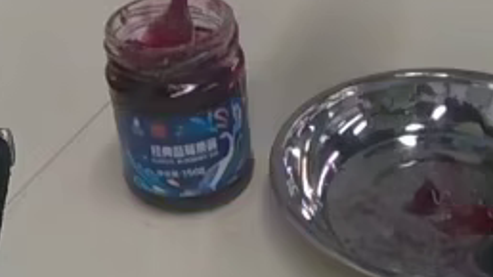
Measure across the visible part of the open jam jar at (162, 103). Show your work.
Actual size: about 5.2 cm
Endpoints: (115, 107), (245, 96)
Size in the image = sqrt((245 - 115)^2 + (107 - 96)^2) = 130 px
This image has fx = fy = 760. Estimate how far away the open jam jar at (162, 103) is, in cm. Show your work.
Distance from the camera = focal length * actual size / size in the image = 760 * 5.2 / 130 = 30.4 cm
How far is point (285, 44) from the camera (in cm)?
43.1
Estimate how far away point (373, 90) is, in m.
0.34
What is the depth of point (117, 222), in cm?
32.3
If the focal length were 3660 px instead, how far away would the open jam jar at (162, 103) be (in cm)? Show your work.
Distance from the camera = focal length * actual size / size in the image = 3660 * 5.2 / 130 = 146.4 cm
